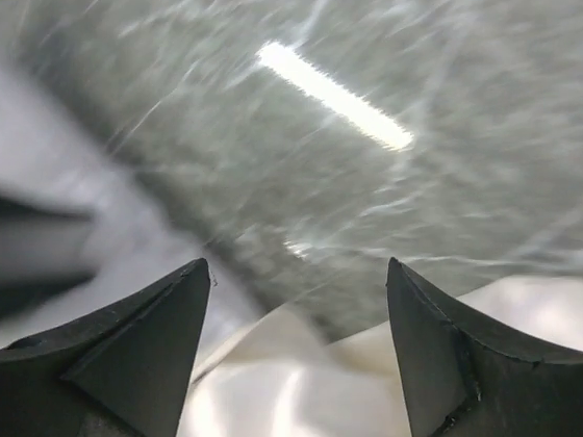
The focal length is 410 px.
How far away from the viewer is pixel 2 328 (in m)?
0.234

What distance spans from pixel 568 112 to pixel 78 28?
1.422ft

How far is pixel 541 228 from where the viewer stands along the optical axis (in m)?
0.276

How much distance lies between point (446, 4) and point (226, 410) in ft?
1.054

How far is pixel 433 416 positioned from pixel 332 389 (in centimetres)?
19.1

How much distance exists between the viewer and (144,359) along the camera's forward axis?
95 mm

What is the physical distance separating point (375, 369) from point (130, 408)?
0.220 m

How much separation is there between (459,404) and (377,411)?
0.720 ft

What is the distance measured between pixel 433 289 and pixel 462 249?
204 millimetres

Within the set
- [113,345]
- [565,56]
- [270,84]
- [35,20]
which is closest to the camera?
[113,345]

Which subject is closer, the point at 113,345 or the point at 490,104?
the point at 113,345

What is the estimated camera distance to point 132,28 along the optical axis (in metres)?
0.382

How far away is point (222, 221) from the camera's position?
1.193 feet

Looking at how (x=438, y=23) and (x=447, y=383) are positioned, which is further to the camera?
(x=438, y=23)

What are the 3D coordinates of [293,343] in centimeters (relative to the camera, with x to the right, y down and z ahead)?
(0.1, 8.9, 28.9)

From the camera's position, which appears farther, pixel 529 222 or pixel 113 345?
pixel 529 222

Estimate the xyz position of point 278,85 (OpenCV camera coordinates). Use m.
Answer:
(-0.011, -0.109, 0.336)

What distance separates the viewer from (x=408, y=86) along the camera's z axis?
301mm

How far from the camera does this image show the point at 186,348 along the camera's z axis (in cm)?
12.5

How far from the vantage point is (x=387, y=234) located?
1.030 feet

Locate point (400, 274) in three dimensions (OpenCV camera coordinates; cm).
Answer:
(3.4, 1.8, 12.8)

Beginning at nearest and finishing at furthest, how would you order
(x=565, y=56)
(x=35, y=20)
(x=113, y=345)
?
(x=113, y=345) → (x=565, y=56) → (x=35, y=20)

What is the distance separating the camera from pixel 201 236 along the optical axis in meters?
0.372
